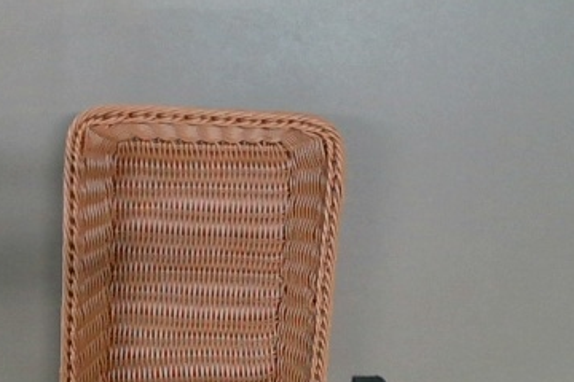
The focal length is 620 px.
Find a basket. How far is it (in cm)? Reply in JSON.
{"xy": [203, 290], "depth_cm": 61.2}
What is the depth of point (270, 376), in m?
0.627
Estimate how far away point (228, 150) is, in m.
0.595
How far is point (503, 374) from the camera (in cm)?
63.8
